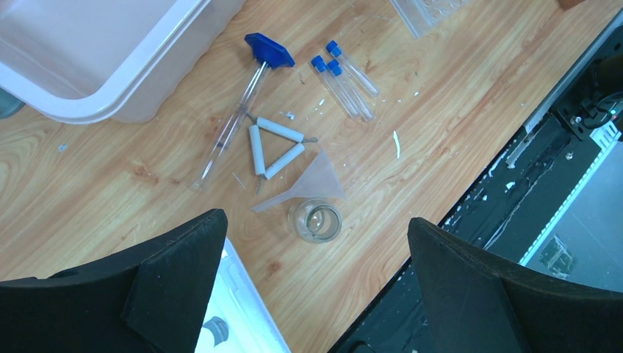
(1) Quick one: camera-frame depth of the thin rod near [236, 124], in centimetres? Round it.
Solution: 35
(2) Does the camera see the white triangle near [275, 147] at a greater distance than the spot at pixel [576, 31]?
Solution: no
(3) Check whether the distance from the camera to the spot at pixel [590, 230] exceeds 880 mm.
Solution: no
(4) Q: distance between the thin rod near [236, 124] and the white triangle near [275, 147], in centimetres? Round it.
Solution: 5
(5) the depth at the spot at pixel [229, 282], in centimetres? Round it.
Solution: 34
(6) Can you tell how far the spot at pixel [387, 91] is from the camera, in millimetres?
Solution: 394
